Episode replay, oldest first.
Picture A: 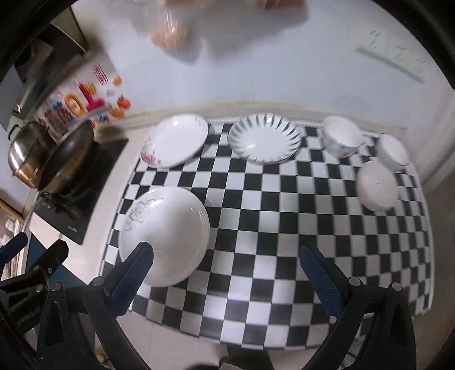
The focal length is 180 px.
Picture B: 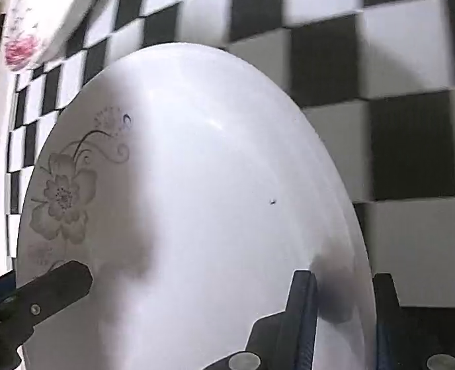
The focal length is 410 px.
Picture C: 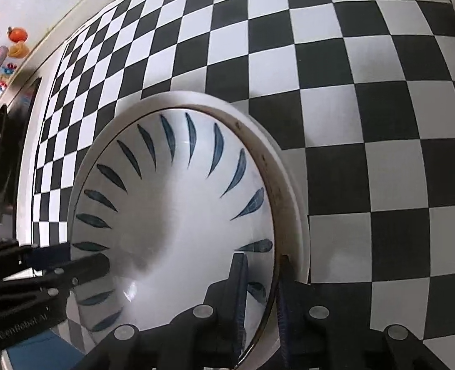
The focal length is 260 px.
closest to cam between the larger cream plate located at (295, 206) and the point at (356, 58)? The larger cream plate located at (295, 206).
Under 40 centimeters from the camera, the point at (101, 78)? Yes.
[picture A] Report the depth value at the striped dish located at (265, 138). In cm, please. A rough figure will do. About 43 centimeters.
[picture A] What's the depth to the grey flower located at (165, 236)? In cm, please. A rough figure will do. About 34 centimeters.
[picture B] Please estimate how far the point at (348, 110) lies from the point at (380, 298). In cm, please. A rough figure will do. About 11 centimeters.
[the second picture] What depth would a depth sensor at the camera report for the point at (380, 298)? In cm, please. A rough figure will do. About 10 centimeters.
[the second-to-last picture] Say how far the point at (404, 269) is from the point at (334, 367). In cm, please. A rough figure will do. About 7 centimeters.
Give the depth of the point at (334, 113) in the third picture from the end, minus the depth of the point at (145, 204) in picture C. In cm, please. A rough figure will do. 22 centimeters.
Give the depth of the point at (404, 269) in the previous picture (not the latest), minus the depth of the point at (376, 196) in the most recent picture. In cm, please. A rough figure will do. 2 centimeters.
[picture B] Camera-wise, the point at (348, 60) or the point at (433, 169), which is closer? The point at (433, 169).
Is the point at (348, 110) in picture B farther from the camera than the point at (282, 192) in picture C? Yes.
